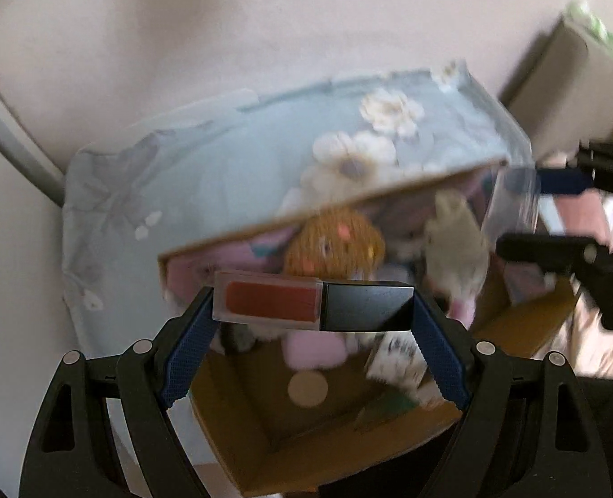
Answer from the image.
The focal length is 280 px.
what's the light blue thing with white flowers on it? a floral cloth
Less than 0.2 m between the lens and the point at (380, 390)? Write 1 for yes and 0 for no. 0
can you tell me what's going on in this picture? a dark gripper is holding a red and black rectangular object above an open box of assorted soft-looking items, which sits on a floral cloth.
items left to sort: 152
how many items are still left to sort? there are 152 items left to sort.
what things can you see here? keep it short a cardboard box, some fuzzy toy-like items, a light blue floral cloth, dark gripper fingers and a red and black object.
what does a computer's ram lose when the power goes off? the data stored in it
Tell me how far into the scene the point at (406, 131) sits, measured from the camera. 0.371 m.
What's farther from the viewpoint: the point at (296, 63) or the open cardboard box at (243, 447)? The point at (296, 63).
